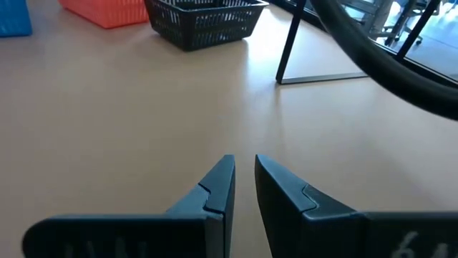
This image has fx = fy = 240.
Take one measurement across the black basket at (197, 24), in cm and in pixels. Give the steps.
True size ≈ 15.2 cm
Edge pixels: (152, 25), (255, 25)
Size in the image = 255 − 152 = 103 px
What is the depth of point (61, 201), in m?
0.131
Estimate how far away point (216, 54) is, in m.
0.315
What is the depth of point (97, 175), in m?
0.147
